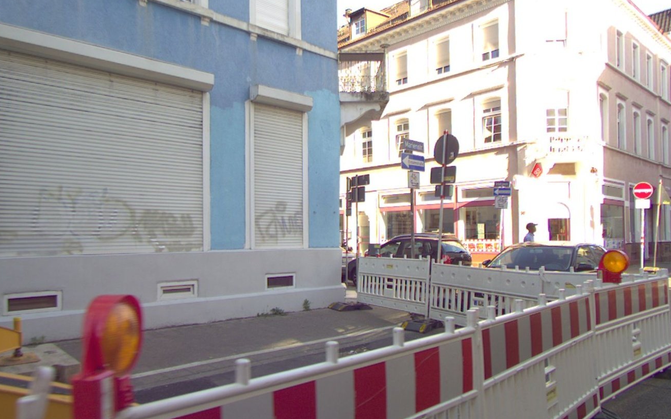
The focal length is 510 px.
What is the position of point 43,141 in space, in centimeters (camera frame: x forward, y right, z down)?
(661, -399, -90)

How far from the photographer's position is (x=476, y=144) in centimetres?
2355

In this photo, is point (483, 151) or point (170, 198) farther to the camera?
point (483, 151)

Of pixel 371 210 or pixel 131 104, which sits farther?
pixel 371 210

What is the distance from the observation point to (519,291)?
24.5 ft

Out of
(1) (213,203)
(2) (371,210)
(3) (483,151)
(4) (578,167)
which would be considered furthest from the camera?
(2) (371,210)

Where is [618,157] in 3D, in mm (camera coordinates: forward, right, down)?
(23983, 12191, -2129)

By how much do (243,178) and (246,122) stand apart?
38.6 inches

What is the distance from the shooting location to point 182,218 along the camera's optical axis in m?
8.12

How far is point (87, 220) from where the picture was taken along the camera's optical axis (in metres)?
7.00

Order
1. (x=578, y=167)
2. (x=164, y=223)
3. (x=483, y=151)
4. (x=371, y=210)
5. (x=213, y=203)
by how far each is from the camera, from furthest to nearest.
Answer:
(x=371, y=210), (x=483, y=151), (x=578, y=167), (x=213, y=203), (x=164, y=223)

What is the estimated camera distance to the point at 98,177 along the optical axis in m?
7.14

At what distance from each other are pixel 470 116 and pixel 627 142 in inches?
303

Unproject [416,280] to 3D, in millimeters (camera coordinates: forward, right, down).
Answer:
(9211, 1405, 1211)

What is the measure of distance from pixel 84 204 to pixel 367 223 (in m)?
21.6

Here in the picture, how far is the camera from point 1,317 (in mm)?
6048

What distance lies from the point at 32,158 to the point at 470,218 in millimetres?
23859

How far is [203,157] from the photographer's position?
8436 mm

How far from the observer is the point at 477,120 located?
926 inches

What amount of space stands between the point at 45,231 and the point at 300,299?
15.8ft

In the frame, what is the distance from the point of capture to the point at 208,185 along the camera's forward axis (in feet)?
28.0

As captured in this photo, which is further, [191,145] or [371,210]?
[371,210]

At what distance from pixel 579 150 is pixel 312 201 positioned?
14.9 metres
